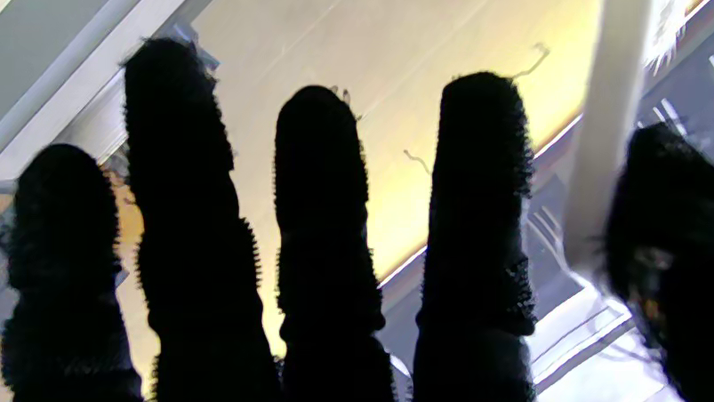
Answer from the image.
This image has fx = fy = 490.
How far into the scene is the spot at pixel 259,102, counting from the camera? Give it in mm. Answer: About 468 mm.
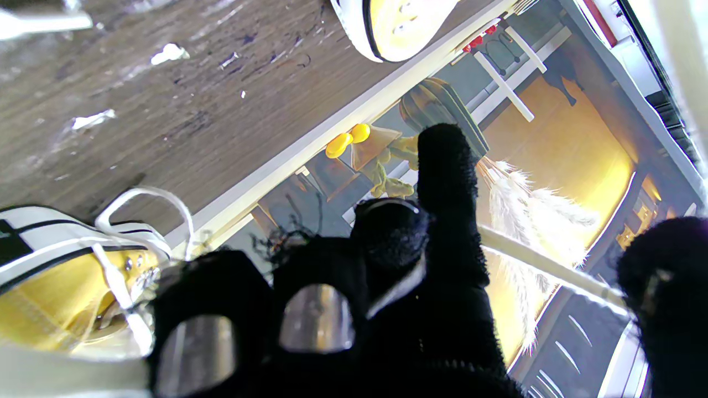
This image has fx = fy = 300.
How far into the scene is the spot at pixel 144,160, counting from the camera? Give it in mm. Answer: About 179 mm.
